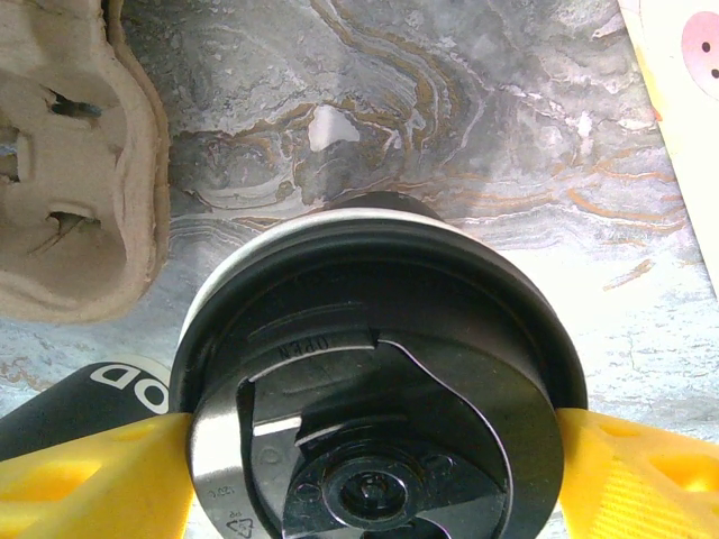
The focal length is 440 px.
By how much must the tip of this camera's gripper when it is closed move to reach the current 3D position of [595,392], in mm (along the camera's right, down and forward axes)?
(114, 26, 126)

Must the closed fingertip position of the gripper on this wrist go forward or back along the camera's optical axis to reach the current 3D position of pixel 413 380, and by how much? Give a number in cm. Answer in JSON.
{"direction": "back", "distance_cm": 1.8}

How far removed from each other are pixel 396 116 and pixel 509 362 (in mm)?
136

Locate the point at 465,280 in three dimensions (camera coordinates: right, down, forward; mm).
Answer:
(20, 2, 87)

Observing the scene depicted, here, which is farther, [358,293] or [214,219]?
[214,219]

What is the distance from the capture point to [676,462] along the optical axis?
0.227 ft

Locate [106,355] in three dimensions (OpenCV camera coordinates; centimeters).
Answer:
(-13.7, 4.5, 23.1)

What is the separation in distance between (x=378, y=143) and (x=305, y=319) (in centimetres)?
12.9

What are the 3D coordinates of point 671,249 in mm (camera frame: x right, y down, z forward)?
(136, -9, 193)

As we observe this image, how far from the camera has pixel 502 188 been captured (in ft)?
0.62

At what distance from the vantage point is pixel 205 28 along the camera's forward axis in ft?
0.58

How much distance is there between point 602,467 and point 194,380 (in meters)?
0.08

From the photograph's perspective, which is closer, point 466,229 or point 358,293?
point 358,293

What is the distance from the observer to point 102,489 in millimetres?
63

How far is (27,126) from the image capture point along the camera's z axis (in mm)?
179

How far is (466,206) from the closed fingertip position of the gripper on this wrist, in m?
0.13

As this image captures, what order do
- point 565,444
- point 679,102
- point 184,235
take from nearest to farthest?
point 565,444 → point 679,102 → point 184,235

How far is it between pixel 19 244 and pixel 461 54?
0.19m

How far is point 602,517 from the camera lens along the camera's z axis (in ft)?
0.24

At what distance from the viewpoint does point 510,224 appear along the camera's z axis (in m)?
0.19

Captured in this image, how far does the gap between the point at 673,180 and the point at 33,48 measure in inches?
9.43

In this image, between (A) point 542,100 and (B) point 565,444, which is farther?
(A) point 542,100

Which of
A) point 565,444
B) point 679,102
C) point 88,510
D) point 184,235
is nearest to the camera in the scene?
point 88,510

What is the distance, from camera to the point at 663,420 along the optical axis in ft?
0.73

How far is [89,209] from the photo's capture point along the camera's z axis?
188mm

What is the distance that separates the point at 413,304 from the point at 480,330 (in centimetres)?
1.2

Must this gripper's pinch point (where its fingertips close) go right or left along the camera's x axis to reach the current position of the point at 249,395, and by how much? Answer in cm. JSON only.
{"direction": "left", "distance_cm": 2.1}
